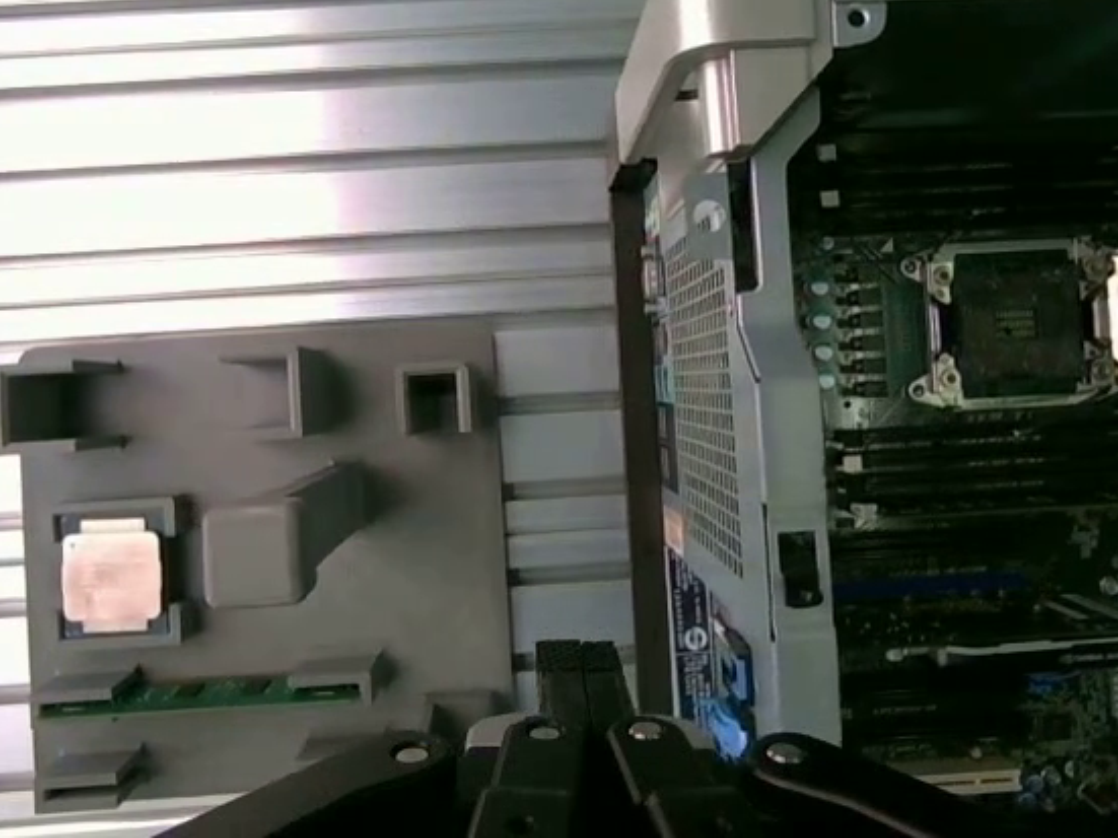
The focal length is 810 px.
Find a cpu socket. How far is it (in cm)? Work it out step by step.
Pixel: (1017, 315)
Edge pixels: (927, 329), (1109, 319)
Apparent span = sqrt((1109 - 927)**2 + (329 - 319)**2) = 182 px
True span ~ 8.3 cm
Depth = focal length * true span / apparent span = 810 * 8.3 / 182 = 36.9 cm
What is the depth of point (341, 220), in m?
0.378
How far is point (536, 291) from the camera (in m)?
0.379
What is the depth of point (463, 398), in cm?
33.3
